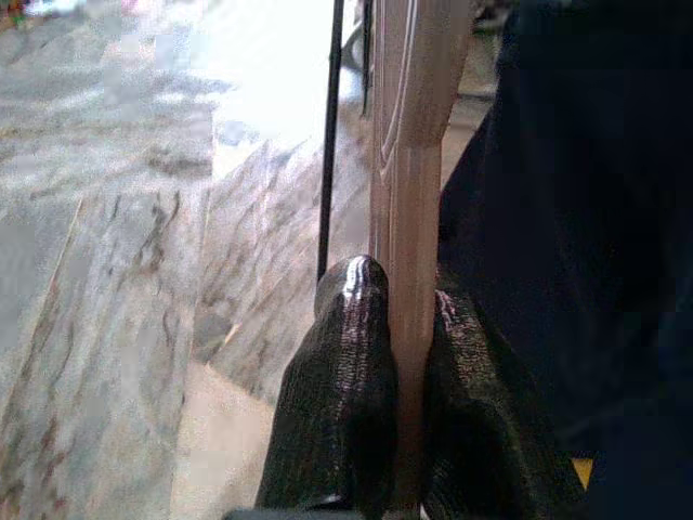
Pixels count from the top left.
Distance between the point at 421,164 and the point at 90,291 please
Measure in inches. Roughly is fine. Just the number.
40

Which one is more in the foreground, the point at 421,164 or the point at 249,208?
point at 421,164

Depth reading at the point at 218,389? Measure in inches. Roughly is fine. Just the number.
32

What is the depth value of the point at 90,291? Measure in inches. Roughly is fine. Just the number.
36

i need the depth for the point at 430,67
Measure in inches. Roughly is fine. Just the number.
2

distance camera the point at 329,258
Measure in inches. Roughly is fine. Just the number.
39

